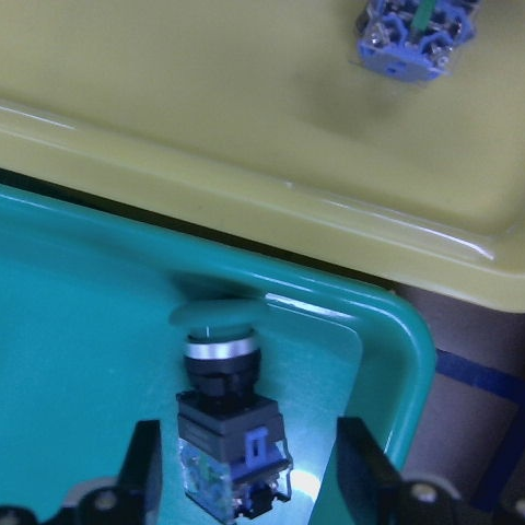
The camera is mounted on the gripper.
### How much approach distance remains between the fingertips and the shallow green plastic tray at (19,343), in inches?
It's 2.5 in.

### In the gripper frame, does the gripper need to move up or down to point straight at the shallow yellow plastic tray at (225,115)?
You'd move up.

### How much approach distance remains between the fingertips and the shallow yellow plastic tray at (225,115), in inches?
It's 2.2 in.

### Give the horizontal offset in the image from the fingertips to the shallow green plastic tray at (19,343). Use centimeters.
Close to 9.5 cm to the left.

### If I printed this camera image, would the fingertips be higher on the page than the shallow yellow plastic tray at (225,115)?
No.

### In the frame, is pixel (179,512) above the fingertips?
No.

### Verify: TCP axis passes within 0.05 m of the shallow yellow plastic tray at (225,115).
no

